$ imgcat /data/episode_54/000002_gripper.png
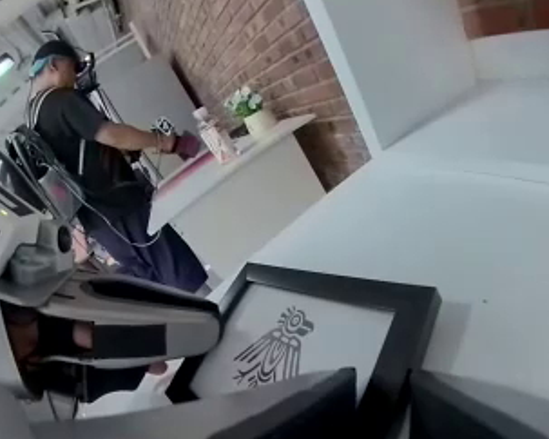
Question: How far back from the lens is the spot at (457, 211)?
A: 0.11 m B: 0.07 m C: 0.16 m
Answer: C

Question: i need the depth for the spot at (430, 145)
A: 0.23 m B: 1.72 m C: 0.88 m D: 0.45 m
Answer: A

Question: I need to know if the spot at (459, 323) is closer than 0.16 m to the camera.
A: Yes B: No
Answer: A

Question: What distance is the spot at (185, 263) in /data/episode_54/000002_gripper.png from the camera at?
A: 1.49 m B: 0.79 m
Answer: A

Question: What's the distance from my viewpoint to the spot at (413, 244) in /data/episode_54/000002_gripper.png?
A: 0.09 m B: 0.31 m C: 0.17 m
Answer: C

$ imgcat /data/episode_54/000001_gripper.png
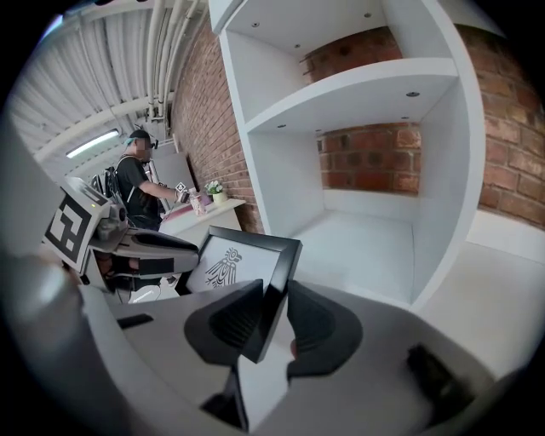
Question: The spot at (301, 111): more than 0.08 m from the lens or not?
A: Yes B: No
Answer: A

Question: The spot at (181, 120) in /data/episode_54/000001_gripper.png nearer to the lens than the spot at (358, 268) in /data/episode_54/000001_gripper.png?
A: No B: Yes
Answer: A

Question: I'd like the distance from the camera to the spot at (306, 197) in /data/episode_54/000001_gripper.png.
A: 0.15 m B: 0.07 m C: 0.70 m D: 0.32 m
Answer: D

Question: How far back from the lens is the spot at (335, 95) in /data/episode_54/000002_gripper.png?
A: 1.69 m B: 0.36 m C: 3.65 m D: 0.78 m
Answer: D

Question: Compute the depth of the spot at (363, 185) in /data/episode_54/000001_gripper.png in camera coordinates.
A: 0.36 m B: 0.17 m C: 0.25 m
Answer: A

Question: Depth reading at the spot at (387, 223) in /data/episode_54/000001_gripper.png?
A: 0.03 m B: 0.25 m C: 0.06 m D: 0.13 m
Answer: B

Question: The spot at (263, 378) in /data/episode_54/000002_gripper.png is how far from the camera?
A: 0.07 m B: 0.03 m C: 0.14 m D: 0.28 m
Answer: C

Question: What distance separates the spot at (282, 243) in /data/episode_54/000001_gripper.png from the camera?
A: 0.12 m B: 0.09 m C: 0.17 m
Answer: A

